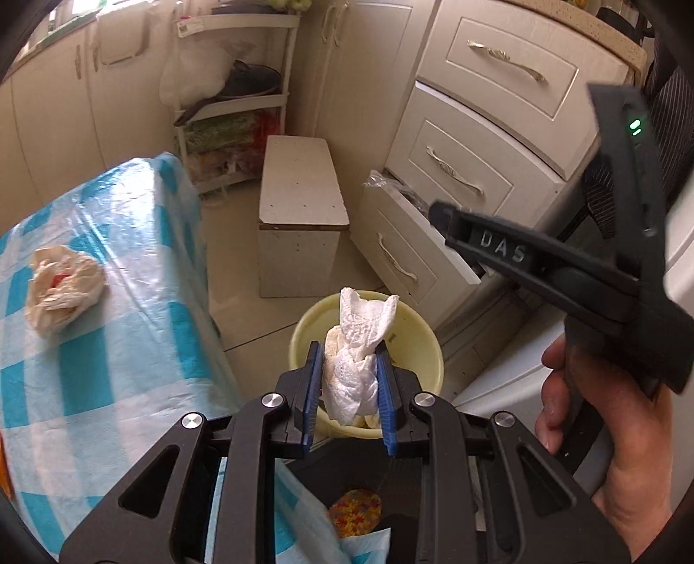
Can you tell me which is farther away, the spot at pixel column 132, row 394 or the spot at pixel column 230, row 157? -> the spot at pixel column 230, row 157
What's the z-distance of the spot at pixel column 464, row 285 from the camera? Roughly is fine. -> 17 in
Camera-to-spot at pixel column 468, row 105 range? Roughly is fine. -> 13 in
Is the spot at pixel column 349, row 122 less than 16 in away from where the picture was taken? Write 1 for yes and 0 for no. -> 0
Which is nearer to us in this shot, the spot at pixel column 308, row 226 or the spot at pixel column 278, row 422? -> the spot at pixel column 278, row 422
How long would a straight line from the spot at pixel column 468, row 105 to the spot at pixel column 132, row 394 be? Roughly is fine. -> 21 in
need distance the spot at pixel column 230, row 157 to the spot at pixel column 349, row 122
Roughly is fine. -> 17 in
